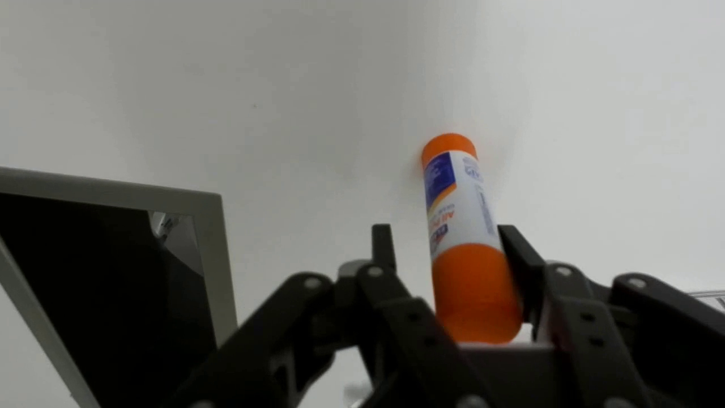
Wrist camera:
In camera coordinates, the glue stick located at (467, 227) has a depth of 152 mm.
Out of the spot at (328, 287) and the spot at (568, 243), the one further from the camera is the spot at (568, 243).
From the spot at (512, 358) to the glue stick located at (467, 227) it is 65 mm.
